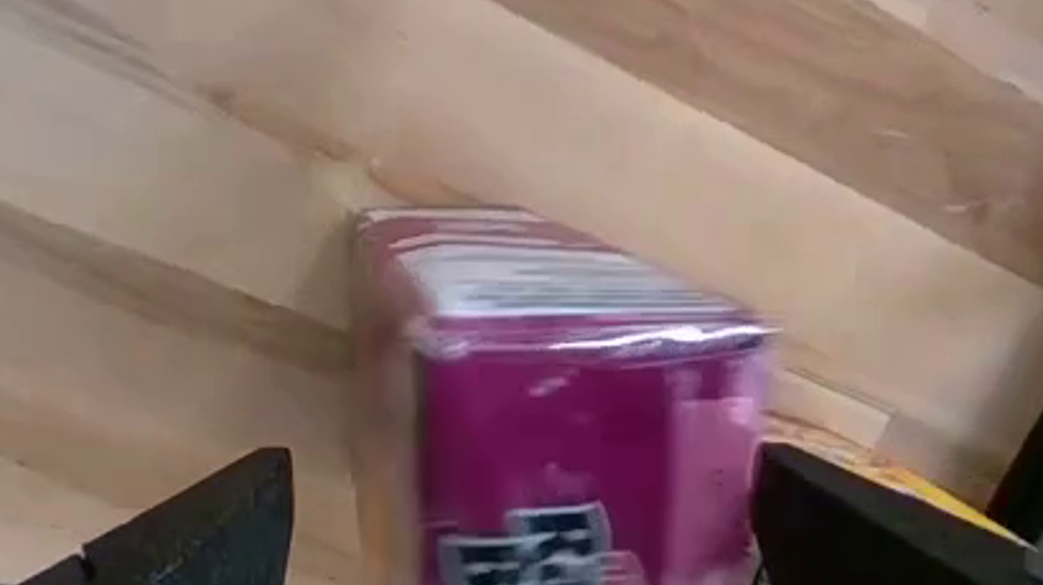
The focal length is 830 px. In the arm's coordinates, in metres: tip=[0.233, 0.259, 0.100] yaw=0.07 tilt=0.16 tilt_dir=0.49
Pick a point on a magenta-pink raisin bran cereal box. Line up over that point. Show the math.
Magenta-pink raisin bran cereal box: pixel (558, 385)
Spot straight below the gripper: (532, 476)
Gap right in the picture ≈ -0.001 m
Gap up in the picture ≈ 0.017 m
Picture right, in the arm's axes = (cos(yaw), sin(yaw)) = (cos(0.07), sin(0.07)) = (0.998, 0.070)
Picture up, in the arm's axes = (-sin(yaw), cos(yaw)) = (-0.070, 0.998)
Move = gap right × picture right + gap up × picture up = -0.001 × (0.998, 0.070) + 0.017 × (-0.070, 0.998) = (-0.002, 0.017) m
Target = tip + move = (0.233, 0.259) + (-0.002, 0.017) = (0.231, 0.276) m
Length of the move = √((-0.002)² + 0.017²) = 0.017 m
Lined up before the move (within 0.02 m)? 0.017 < 0.02, so yes
